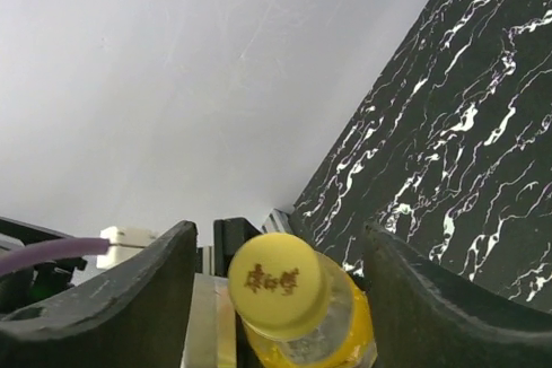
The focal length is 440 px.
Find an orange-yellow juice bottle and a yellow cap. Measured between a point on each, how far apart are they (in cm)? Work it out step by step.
Orange-yellow juice bottle: pixel (303, 312), depth ≈ 13.1 cm
Yellow cap: pixel (278, 279), depth ≈ 13.5 cm
Difference across the image ≈ 1.2 cm
Depth difference = 13.5 − 13.1 = 0.4 cm
Straight-line distance = √(difference across the image² + depth difference²) = √(1.2² + 0.4²) = 1.3 cm
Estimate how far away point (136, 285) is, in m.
0.09
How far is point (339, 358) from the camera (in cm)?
17.2
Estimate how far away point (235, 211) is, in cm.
86.8
